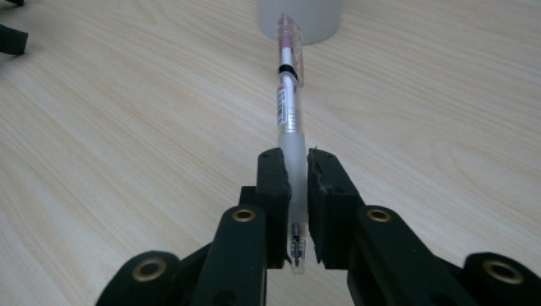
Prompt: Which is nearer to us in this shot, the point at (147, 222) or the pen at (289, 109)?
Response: The pen at (289, 109).

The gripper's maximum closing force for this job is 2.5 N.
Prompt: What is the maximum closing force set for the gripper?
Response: The maximum closing force is 2.5 N.

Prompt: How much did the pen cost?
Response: The photo can't tell us what the pen cost.

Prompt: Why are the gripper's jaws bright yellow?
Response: They aren't yellow; they're black.

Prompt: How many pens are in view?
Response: There is one pen in view.

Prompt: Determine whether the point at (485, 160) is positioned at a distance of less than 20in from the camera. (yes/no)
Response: Yes.

